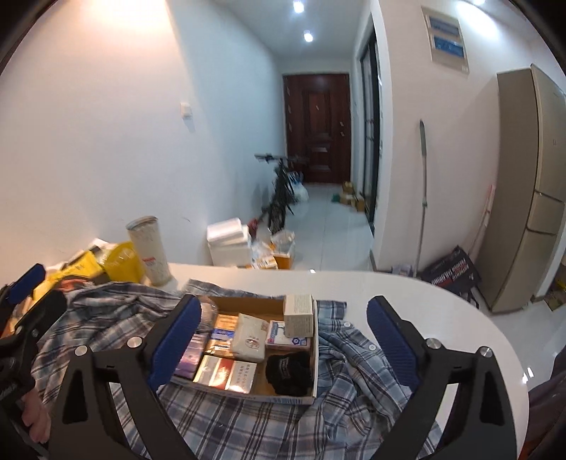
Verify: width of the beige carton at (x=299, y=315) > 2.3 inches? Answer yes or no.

no

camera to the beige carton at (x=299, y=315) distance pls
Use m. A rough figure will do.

0.29 meters

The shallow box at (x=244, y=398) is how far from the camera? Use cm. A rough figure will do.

23 centimeters

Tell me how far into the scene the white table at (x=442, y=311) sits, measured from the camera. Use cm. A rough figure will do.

35 centimeters

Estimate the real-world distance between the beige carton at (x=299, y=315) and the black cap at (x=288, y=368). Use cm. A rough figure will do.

8 centimeters

